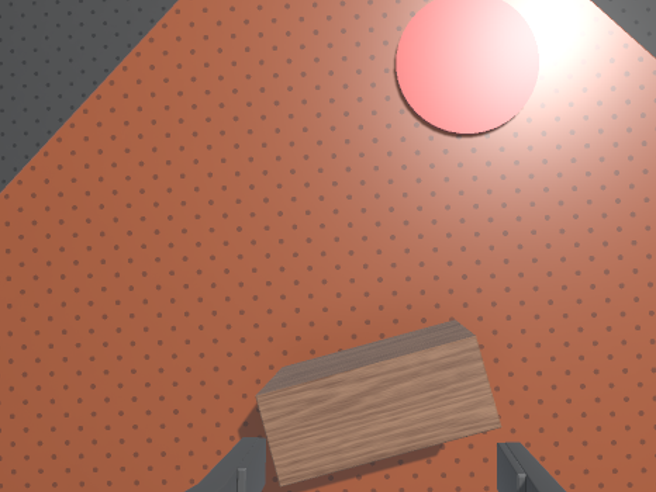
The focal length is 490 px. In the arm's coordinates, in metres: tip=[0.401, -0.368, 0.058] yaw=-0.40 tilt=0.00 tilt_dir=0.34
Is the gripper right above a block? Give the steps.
Block: at (376, 402)
Where the gripper would land: (380, 371)
Gap right in the image ≈ -0.003 m
Gap up in the image ≈ -0.016 m
Image right, in the arm's axes = (cos(yaw), sin(yaw)) = (cos(-0.40), sin(-0.40)) = (0.921, -0.389)
Image up, in the arm's axes = (-sin(yaw), cos(yaw)) = (0.389, 0.921)
Move = gap right · image right + gap up · image up = -0.003 · (0.921, -0.389) + (-0.016) · (0.389, 0.921) = (-0.009, -0.014) m
Goal = tip + move = (0.401, -0.368) + (-0.009, -0.014) = (0.392, -0.382) m
Distance to move = √((-0.009)² + (-0.014)²) = 0.017 m
Lined up (within 0.02 m)? 0.017 < 0.02, so yes
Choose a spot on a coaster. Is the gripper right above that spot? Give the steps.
Coaster: at (468, 63)
Where the gripper would land: (380, 371)
Gap right in the image ≈ 0.057 m
Gap up in the image ≈ 0.192 m
Image right, in the arm's axes = (cos(yaw), sin(yaw)) = (cos(-0.40), sin(-0.40)) = (0.921, -0.389)
Image up, in the arm's axes = (-sin(yaw), cos(yaw)) = (0.389, 0.921)
Move = gap right · image right + gap up · image up = 0.057 · (0.921, -0.389) + 0.192 · (0.389, 0.921) = (0.127, 0.155) m
Goal = tip + move = (0.401, -0.368) + (0.127, 0.155) = (0.528, -0.213) m
Distance to move = √(0.127² + 0.155²) = 0.200 m
Lined up (within 0.02 m)? 0.200 ≥ 0.02, so no
